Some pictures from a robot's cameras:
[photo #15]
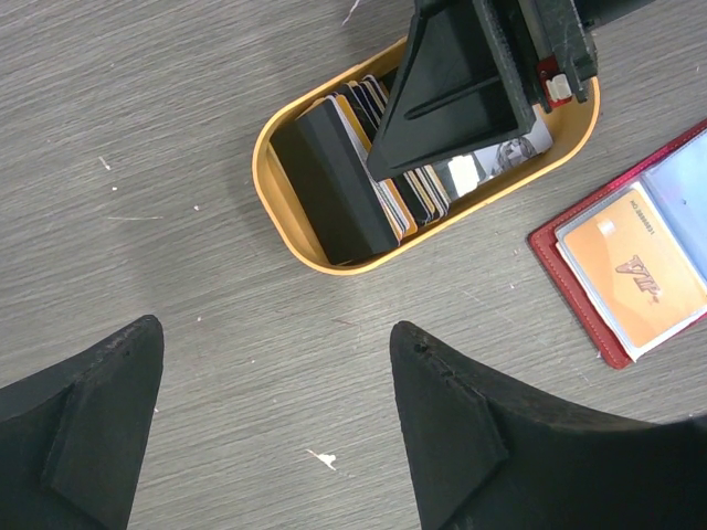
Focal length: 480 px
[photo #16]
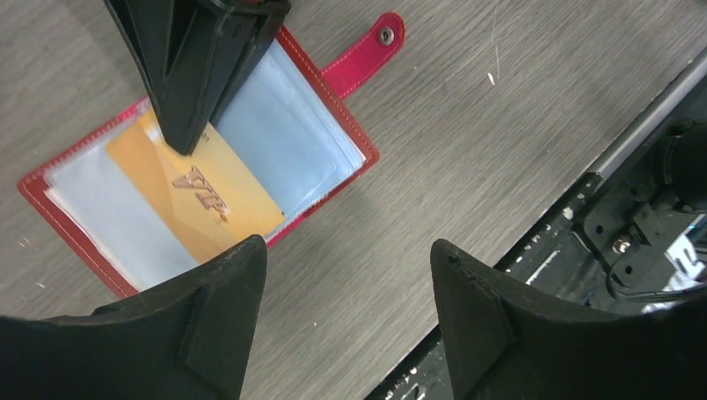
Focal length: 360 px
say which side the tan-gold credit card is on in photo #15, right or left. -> right
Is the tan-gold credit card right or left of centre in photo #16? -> left
